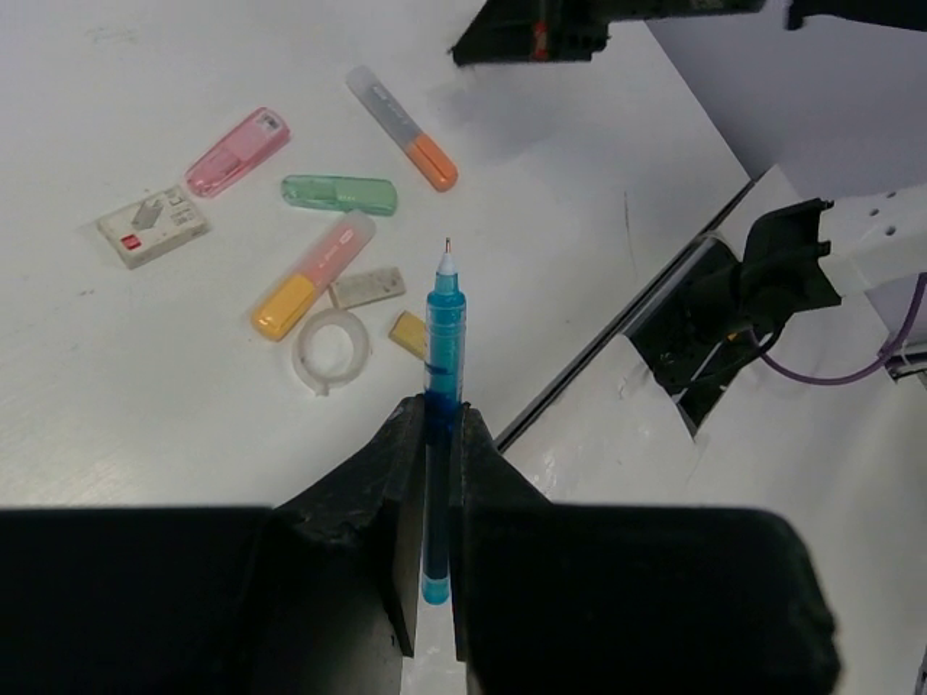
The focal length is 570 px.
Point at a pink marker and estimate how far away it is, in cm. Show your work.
Pixel: (262, 133)
Opposite edges: (223, 139), (250, 170)
Span in pixels = √((250 - 223)² + (170 - 139)²) = 41 px
Physical span ≈ 2.6 cm
Distance from the camera = focal length × physical span / span in pixels = 570 × 2.6 / 41 = 36.1 cm
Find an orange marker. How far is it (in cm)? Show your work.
Pixel: (420, 148)
Opposite edges: (352, 70), (452, 184)
Span in pixels = √((452 - 352)² + (184 - 70)²) = 152 px
Physical span ≈ 12.2 cm
Distance from the camera = focal length × physical span / span in pixels = 570 × 12.2 / 152 = 45.8 cm
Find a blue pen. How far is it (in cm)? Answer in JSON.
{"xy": [445, 312], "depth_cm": 12.4}
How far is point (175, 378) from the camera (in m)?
0.343
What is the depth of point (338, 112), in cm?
44.2
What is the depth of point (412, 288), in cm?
43.6
